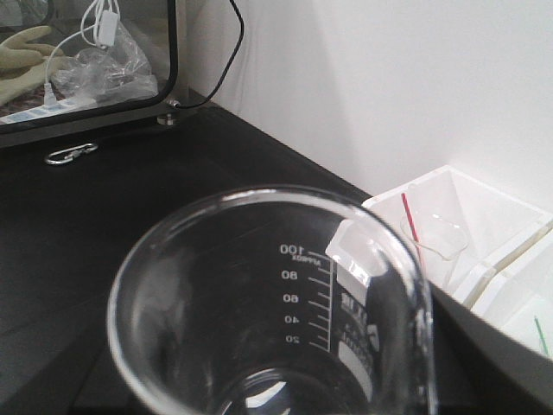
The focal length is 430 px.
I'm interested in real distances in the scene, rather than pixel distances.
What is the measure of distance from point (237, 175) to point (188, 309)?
0.698 metres

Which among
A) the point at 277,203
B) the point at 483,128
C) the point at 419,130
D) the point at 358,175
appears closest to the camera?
the point at 277,203

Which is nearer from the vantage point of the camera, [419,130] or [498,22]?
[498,22]

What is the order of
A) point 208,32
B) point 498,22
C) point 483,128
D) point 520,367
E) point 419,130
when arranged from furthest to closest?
1. point 208,32
2. point 419,130
3. point 483,128
4. point 498,22
5. point 520,367

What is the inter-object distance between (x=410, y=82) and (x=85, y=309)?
55.6 centimetres

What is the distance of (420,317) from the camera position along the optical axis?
0.093 metres

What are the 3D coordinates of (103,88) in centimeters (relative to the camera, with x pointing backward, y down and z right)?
(-86.1, -21.1, -34.5)

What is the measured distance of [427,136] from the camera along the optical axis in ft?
2.198

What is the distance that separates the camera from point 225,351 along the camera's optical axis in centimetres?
11.5

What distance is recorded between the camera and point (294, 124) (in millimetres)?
891

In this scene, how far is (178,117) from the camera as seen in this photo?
96.3 cm

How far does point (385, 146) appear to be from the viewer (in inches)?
28.88

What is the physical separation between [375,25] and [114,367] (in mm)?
704

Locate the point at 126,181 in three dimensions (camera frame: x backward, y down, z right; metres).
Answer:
(-0.750, -0.022, -0.261)

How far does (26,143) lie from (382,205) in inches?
26.08

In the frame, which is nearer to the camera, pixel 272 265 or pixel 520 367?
pixel 520 367

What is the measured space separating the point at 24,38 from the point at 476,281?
0.961 m

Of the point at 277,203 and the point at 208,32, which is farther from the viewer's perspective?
the point at 208,32

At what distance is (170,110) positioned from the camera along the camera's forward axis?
3.036ft

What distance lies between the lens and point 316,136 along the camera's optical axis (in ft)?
2.793

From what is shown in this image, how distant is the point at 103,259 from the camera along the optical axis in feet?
1.896

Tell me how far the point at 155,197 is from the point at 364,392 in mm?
653

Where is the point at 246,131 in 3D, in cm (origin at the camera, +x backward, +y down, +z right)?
(-96.2, -14.0, -6.5)
